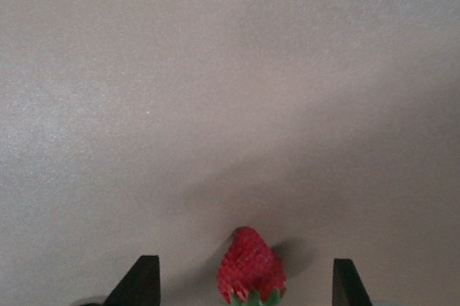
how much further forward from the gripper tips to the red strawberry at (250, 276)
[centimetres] 0.9 centimetres
